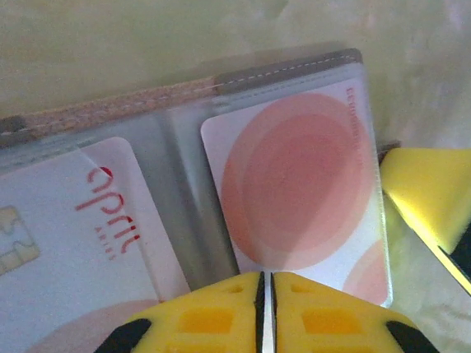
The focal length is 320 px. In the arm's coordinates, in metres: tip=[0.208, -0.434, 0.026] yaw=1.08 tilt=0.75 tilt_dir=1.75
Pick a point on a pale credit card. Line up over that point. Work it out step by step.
Pale credit card: pixel (88, 259)
Going straight down, the gripper lands at: (267, 267)
Gap right in the image ≈ -0.047 m
Gap up in the image ≈ 0.011 m
Image right, in the arm's axes = (cos(yaw), sin(yaw)) = (cos(1.08), sin(1.08)) = (0.471, 0.882)
Image up, in the arm's axes = (-sin(yaw), cos(yaw)) = (-0.882, 0.471)
Move = gap right · image right + gap up · image up = -0.047 · (0.471, 0.882) + 0.011 · (-0.882, 0.471) = (-0.032, -0.036) m
New position = tip + move = (0.208, -0.434) + (-0.032, -0.036) = (0.176, -0.470) m
Length of the move = √((-0.032)² + (-0.036)²) = 0.048 m
Lined up before moving (within 0.02 m)? 0.048 ≥ 0.02, so no
